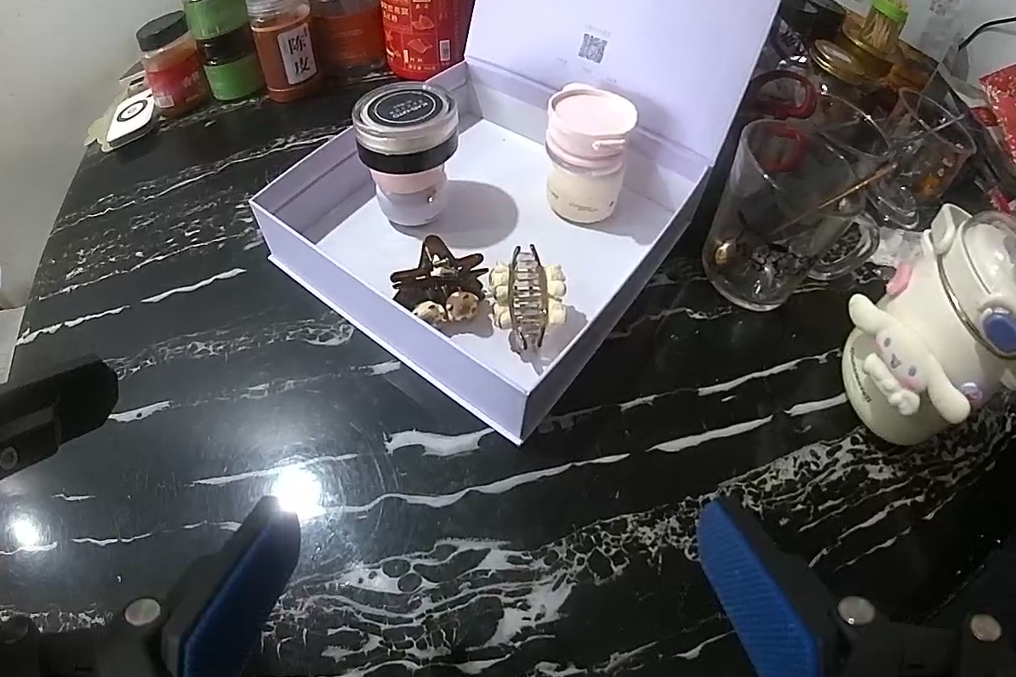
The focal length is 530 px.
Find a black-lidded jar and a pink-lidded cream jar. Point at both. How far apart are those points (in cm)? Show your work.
Black-lidded jar: pixel (409, 148), depth ≈ 29.7 cm
Pink-lidded cream jar: pixel (588, 152), depth ≈ 31.6 cm
Difference across the image ≈ 11.1 cm
Depth difference = 31.6 − 29.7 = 1.9 cm
Total distance = √(difference across the image² + depth difference²) = √(11.1² + 1.9²) = 11.3 cm
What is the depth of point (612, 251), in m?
0.362
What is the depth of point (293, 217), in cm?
34.7
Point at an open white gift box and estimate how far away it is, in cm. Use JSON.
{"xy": [299, 250], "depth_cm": 30.9}
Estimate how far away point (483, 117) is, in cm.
43.9
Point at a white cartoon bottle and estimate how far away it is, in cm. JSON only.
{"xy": [945, 327], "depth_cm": 20.9}
